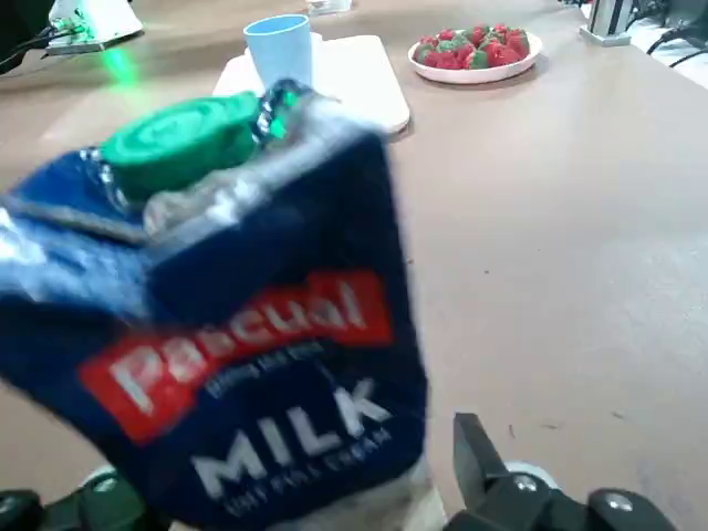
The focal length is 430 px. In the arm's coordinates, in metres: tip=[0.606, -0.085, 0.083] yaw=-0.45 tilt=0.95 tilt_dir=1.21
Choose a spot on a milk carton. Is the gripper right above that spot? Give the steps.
Milk carton: at (254, 331)
Spot straight below the gripper: (332, 417)
Offset right in the image ≈ 0.002 m
Offset up in the image ≈ -0.030 m (as if seen from straight overhead; perspective puts the point's pixel above the landing spot)
Image right, in the arm's axes = (cos(yaw), sin(yaw)) = (cos(-0.45), sin(-0.45)) = (0.900, -0.435)
Image up, in the arm's axes = (-sin(yaw), cos(yaw)) = (0.435, 0.900)
Move = offset right × image right + offset up × image up = 0.002 × (0.900, -0.435) + (-0.030) × (0.435, 0.900) = (-0.011, -0.028) m
Goal = tip + move = (0.606, -0.085) + (-0.011, -0.028) = (0.595, -0.113) m
Length of the move = √((-0.011)² + (-0.028)²) = 0.030 m
Lined up (within 0.02 m)? 0.030 ≥ 0.02, so no
